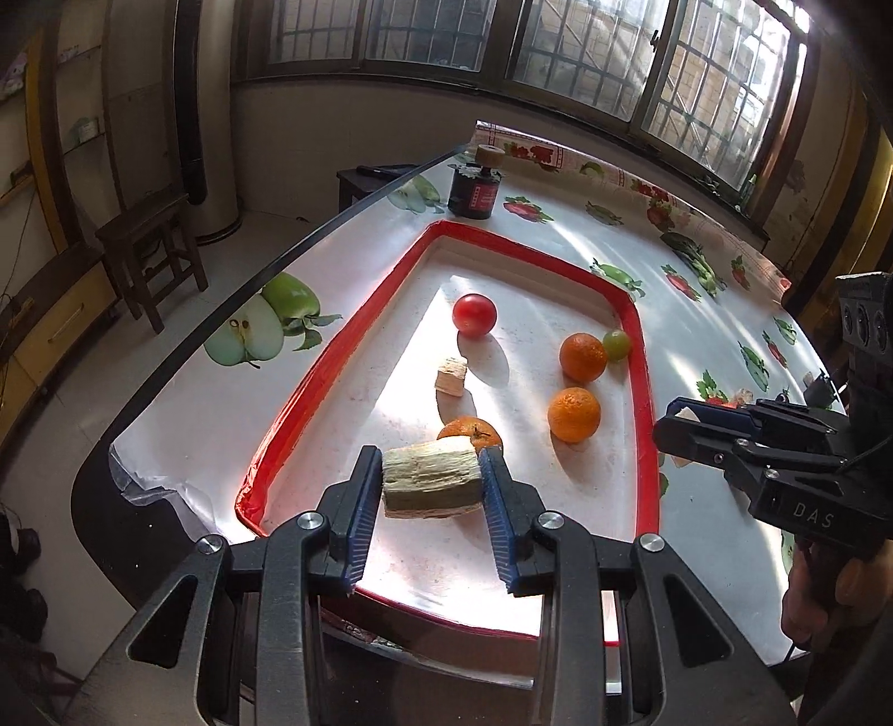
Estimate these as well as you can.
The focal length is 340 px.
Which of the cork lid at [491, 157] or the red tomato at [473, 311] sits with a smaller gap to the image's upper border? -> the cork lid
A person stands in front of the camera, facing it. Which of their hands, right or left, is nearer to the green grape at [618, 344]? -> left
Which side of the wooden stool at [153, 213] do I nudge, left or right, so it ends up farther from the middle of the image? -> right
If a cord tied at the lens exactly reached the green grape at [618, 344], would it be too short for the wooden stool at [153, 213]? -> yes
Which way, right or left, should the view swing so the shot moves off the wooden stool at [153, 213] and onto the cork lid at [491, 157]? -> right
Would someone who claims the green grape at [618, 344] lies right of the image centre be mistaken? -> no
